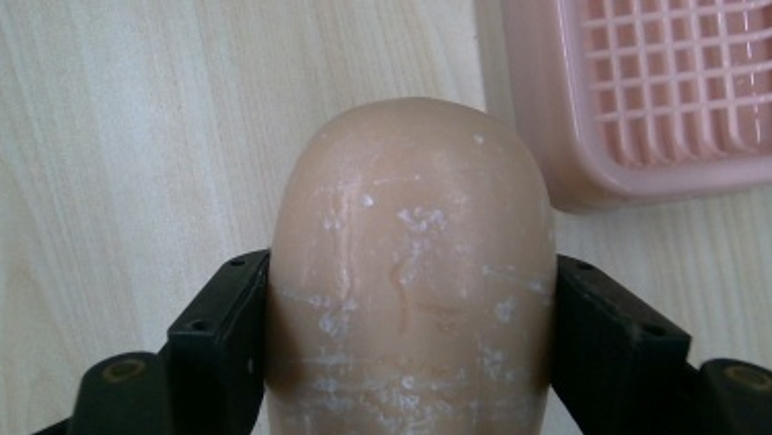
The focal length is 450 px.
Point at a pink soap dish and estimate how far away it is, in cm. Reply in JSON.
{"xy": [655, 79], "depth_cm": 14.0}
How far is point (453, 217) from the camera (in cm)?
6.7
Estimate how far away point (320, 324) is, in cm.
7.1
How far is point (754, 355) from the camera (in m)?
0.15
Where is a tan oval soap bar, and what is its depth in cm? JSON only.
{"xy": [412, 264], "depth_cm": 6.7}
